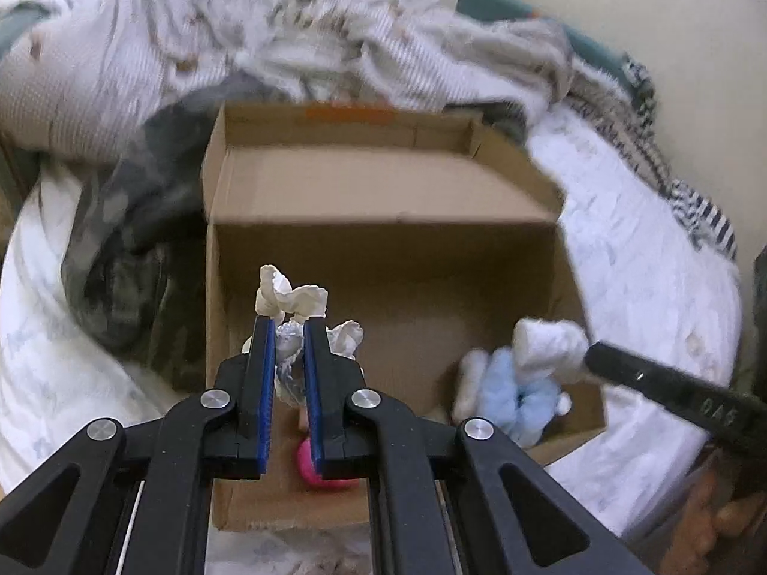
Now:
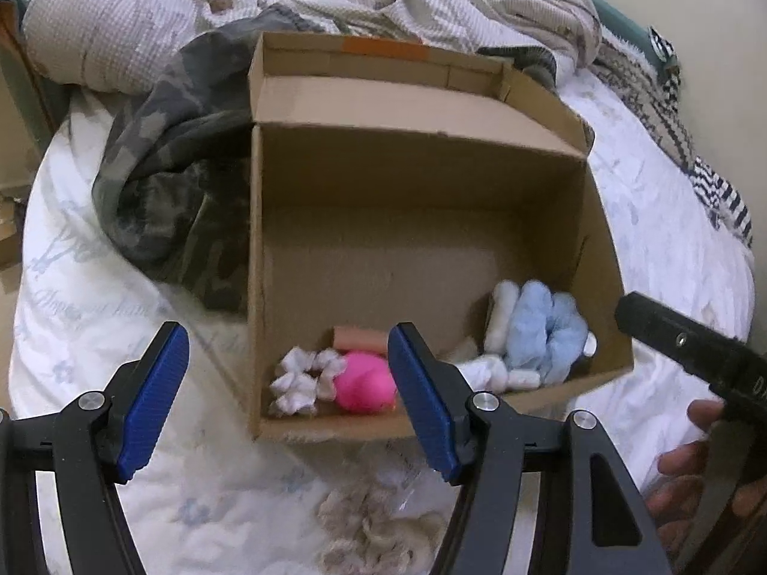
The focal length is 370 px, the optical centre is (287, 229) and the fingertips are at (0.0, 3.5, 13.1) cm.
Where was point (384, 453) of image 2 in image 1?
[354, 529]
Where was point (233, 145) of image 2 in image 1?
[195, 226]
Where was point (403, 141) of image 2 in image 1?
[363, 227]
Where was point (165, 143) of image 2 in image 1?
[128, 225]
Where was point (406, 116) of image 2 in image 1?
[368, 196]
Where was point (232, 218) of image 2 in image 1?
[196, 304]
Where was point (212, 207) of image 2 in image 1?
[175, 295]
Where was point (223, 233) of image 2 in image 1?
[187, 320]
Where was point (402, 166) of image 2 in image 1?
[364, 248]
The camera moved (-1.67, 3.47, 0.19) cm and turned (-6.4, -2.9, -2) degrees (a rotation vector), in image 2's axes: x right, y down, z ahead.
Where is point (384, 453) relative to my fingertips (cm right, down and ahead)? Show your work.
Same point in image 1: (354, 529)
Lens distortion: too large to triangulate
Depth by eye: about 21.3 cm
Right of the camera: about 6.6 cm
Down from the camera: about 15.3 cm
Offset = (right, down, depth) - fingertips = (6.6, 15.3, 21.3) - (0.0, 3.5, 13.1) = (6.6, 11.8, 8.2) cm
Would the fingertips close on that exact spot? no
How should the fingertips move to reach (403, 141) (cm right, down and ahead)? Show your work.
Same point in image 1: (363, 227)
Lens distortion: too large to triangulate
Depth by eye: about 23.8 cm
Right of the camera: about 7.8 cm
Down from the camera: about -6.0 cm
Offset = (right, down, depth) - fingertips = (7.8, -6.0, 23.8) - (0.0, 3.5, 13.1) = (7.8, -9.5, 10.7) cm
Would the fingertips close on that exact spot? no
